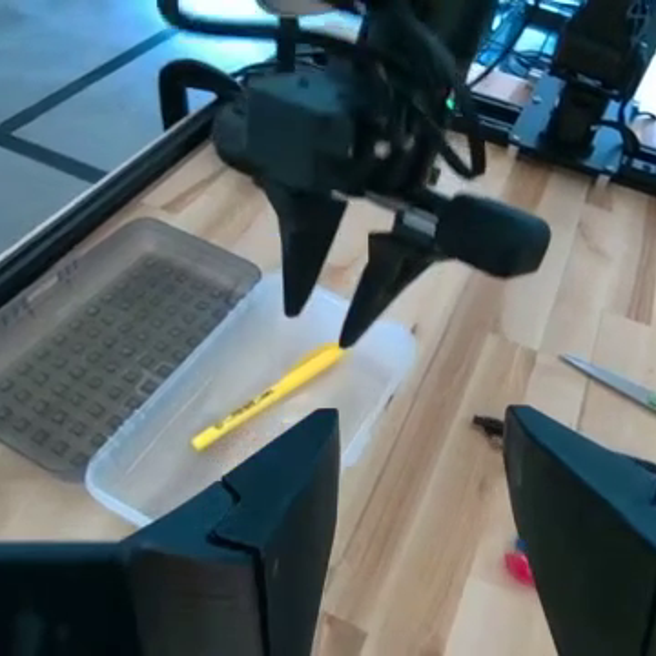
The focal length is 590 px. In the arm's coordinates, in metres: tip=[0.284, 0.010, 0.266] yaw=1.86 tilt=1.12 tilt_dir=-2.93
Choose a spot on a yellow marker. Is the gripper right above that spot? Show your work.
Yellow marker: pixel (325, 356)
Going straight down, the gripper lands: below the image
Error right in the image ~ -0.007 m
Error up in the image ~ 0.238 m
Image right, in the arm's axes = (cos(yaw), sin(yaw)) = (cos(1.86), sin(1.86)) = (-0.285, 0.958)
Image up, in the arm's axes = (-sin(yaw), cos(yaw)) = (-0.958, -0.285)
Move = error right * image right + error up * image up = -0.007 * (-0.285, 0.958) + 0.238 * (-0.958, -0.285) = (-0.226, -0.075) m
New position = tip + move = (0.284, 0.010) + (-0.226, -0.075) = (0.058, -0.065) m
Distance to move = sqrt((-0.226)**2 + (-0.075)**2) = 0.238 m
Lined up (within 0.02 m)? 0.238 >= 0.02, so no
